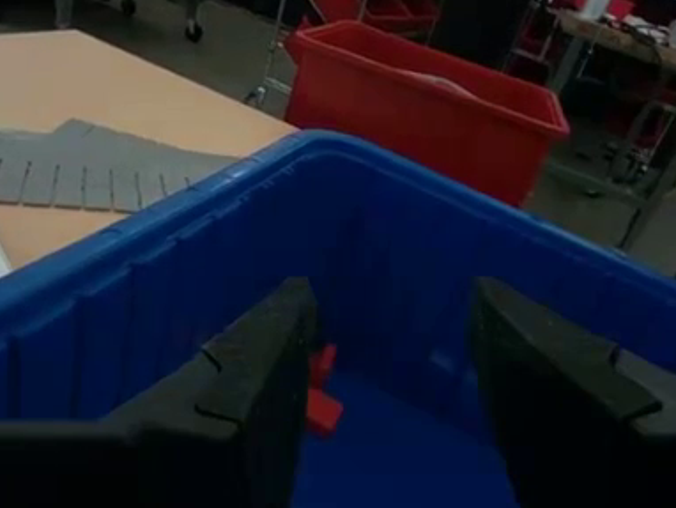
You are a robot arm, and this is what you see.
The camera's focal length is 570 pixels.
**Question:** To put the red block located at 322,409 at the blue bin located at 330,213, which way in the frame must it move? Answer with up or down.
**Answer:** up

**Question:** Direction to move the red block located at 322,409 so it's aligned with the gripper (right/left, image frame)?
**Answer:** right

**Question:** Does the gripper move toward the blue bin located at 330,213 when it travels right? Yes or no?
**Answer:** no

